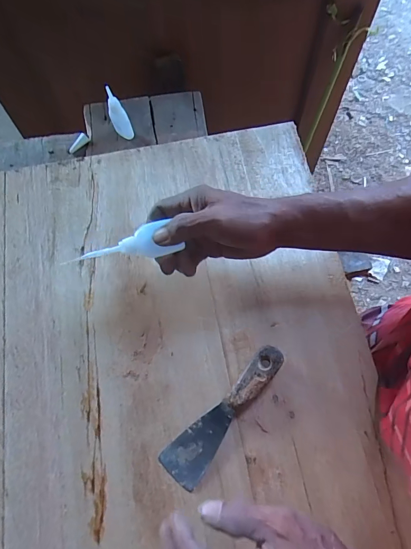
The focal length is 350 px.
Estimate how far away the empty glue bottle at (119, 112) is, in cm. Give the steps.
Edges: (105, 85), (130, 140)
Physical size across the line of sight ≈ 8.6 cm
Size in the image = √((130 - 105)² + (140 - 85)²) = 60 px
Distance = focal length · physical size / size in the image = 350 · 8.6 / 60 = 50.2 cm
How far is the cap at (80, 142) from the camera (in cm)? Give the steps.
Edges: (85, 133), (69, 154)
Physical size across the line of sight ≈ 3.9 cm
Size in the image = √((85 - 69)² + (154 - 133)²) = 26 px
Distance = focal length · physical size / size in the image = 350 · 3.9 / 26 = 52.5 cm
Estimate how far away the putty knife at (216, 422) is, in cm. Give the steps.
Edges: (272, 345), (176, 482)
Physical size across the line of sight ≈ 17.4 cm
Size in the image = √((272 - 176)² + (482 - 345)²) = 167 px
Distance = focal length · physical size / size in the image = 350 · 17.4 / 167 = 36.5 cm
